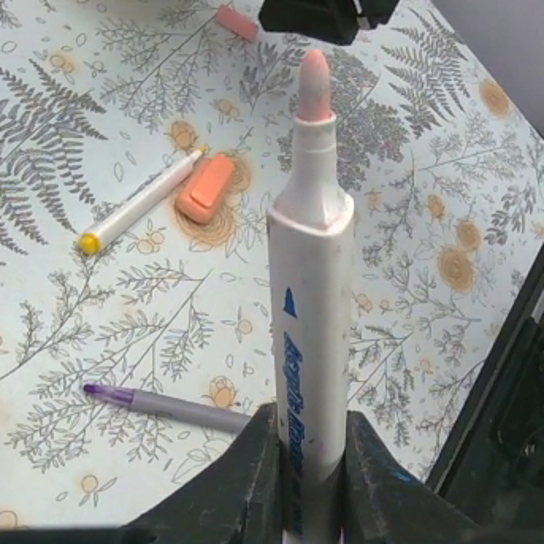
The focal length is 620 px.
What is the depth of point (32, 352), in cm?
32.0
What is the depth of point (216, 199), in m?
0.388
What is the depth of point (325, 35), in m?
0.394
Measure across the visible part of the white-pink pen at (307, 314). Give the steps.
True size ≈ 1.2 cm
Edge pixels: (272, 314), (349, 314)
Apparent size = 349 - 272 = 77 px
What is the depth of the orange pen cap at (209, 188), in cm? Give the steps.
True size ≈ 2.4 cm
Edge pixels: (190, 176), (224, 197)
Apparent size = sqrt((224 - 190)^2 + (197 - 176)^2) = 40 px
Distance = focal length * true size / apparent size = 620 * 2.4 / 40 = 37.2 cm
